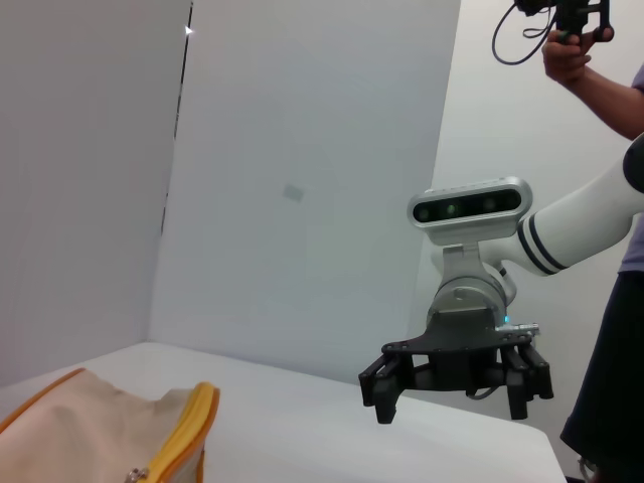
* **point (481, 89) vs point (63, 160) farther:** Point (481, 89)
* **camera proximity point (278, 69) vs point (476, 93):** Point (278, 69)
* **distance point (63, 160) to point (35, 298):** 16.5 cm
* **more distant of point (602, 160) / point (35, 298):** Point (602, 160)
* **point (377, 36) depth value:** 88.6 cm
